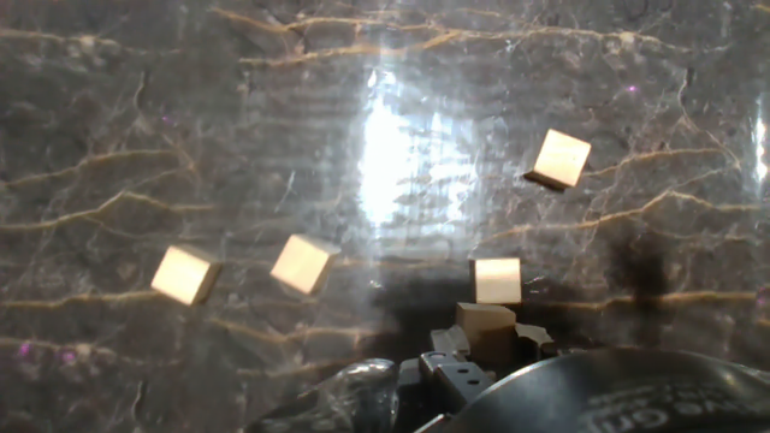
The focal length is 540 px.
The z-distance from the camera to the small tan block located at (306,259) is 23.9cm.
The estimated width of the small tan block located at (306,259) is 2.2cm.
